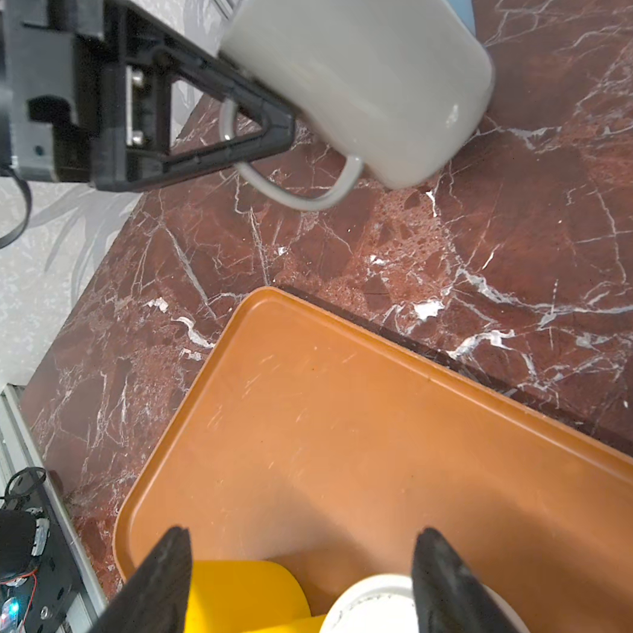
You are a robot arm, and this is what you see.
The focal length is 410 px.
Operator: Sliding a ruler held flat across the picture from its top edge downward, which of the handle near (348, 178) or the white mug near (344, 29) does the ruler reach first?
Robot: the white mug
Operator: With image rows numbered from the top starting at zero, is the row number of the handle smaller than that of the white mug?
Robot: no
